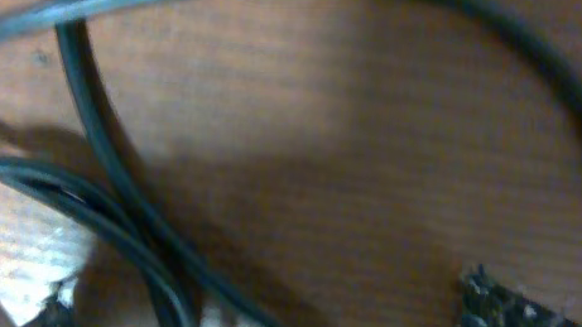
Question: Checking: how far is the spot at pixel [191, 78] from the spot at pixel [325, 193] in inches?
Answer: 1.7 inches

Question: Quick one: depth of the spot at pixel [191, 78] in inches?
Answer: 3.8 inches

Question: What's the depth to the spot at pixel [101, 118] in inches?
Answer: 3.7 inches

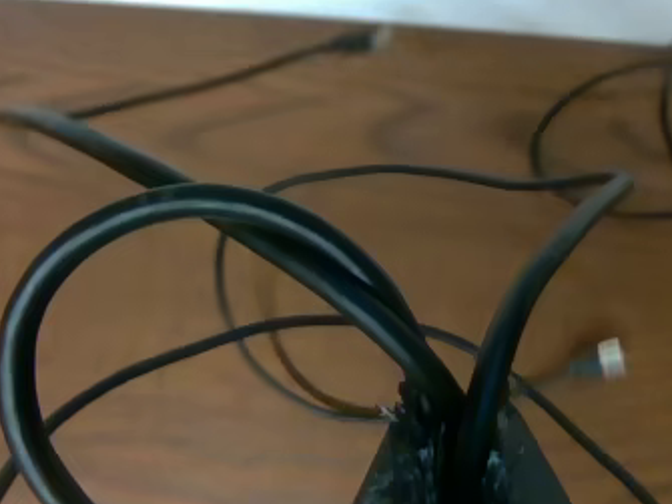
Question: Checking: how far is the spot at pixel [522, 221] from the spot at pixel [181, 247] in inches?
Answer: 8.7 inches

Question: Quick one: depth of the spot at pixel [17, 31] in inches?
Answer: 19.5 inches

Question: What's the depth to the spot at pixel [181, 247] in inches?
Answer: 17.1 inches

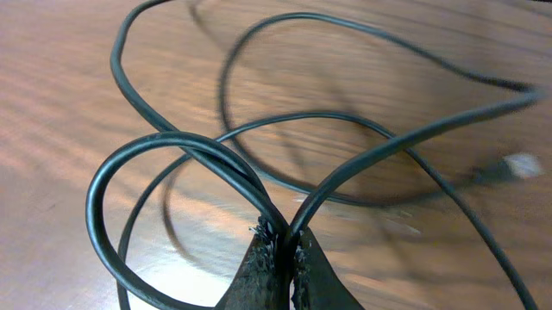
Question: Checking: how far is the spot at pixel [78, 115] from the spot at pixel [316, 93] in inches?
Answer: 7.7 inches

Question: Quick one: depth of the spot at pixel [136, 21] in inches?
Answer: 9.7 inches

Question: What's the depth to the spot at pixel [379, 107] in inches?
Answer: 8.2 inches

